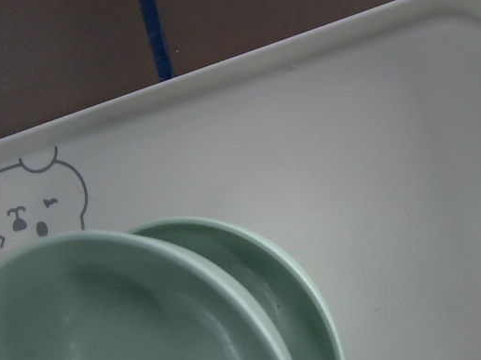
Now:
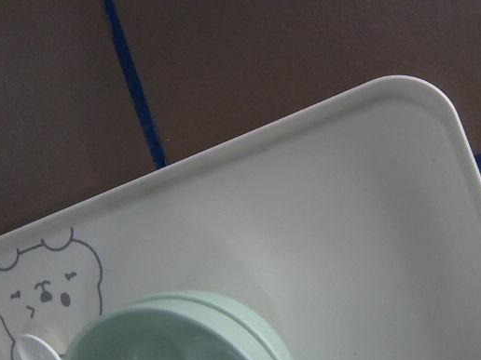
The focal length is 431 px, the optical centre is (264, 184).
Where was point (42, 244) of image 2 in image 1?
[19, 164]
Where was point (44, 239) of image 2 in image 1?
[22, 158]
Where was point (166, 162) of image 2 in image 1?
[172, 76]
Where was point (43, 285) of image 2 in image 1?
[17, 211]
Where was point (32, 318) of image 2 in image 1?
[1, 248]
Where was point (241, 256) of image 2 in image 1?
[252, 190]
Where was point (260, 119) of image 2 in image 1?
[289, 31]
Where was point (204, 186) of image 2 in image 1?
[215, 107]
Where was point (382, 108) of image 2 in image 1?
[438, 24]
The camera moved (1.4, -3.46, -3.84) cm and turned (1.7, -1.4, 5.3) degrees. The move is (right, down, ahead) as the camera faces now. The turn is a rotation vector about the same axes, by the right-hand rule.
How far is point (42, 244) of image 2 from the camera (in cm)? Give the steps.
Match in image 1: (19, 164)
Lens distortion: small
Corrected for the turn = (19, 164) rotated by (-1.7, 1.4, -5.3) degrees = (33, 199)
Shift in y = 199 − 244 = -45 px
Pixels from centre = 199 − 184 = 15 px
Depth = (focal length × move down − pixels from centre × move ahead) ÷ shift = (431 × (-3.46) − 15 × (-3.84)) ÷ (-45) = (-1491.26 − (-57.6)) ÷ (-45) = -1433.66 ÷ (-45) = 31.9 cm
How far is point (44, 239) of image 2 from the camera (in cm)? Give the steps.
Match in image 1: (22, 158)
Lens distortion: small
Corrected for the turn = (22, 158) rotated by (-1.7, 1.4, -5.3) degrees = (35, 193)
Shift in y = 193 − 239 = -46 px
Pixels from centre = 193 − 184 = 9 px
Depth = (focal length × move down − pixels from centre × move ahead) ÷ shift = (431 × (-3.46) − 9 × (-3.84)) ÷ (-46) = (-1491.26 − (-34.56)) ÷ (-46) = -1456.7 ÷ (-46) = 31.7 cm
